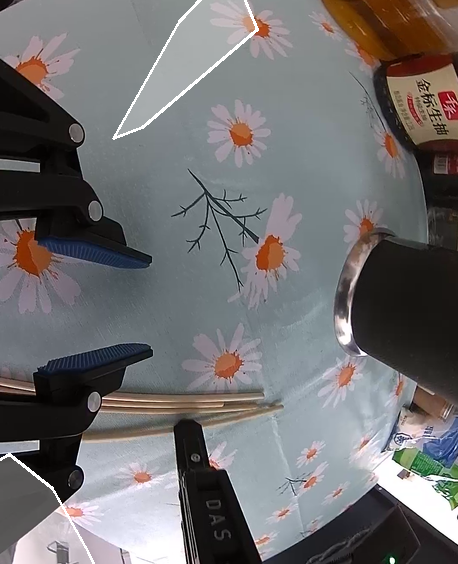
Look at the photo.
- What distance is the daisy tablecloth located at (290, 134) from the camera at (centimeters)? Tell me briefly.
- 15.1 centimetres or so.
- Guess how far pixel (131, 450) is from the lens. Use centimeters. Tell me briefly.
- Maybe 15.0 centimetres.
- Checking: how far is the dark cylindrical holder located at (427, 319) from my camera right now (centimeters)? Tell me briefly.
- About 13.1 centimetres from the camera.
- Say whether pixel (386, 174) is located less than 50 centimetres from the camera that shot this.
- Yes.
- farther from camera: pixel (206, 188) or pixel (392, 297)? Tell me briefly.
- Probably pixel (392, 297).
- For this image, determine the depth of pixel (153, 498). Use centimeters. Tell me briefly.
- 16.8 centimetres or so.
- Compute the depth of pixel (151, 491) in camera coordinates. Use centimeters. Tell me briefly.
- About 16.5 centimetres from the camera.
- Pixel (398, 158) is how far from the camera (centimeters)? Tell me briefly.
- I'd say 20.1 centimetres.
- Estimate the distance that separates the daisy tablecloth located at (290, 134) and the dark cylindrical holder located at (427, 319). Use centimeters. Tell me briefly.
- The distance is about 14.5 centimetres.
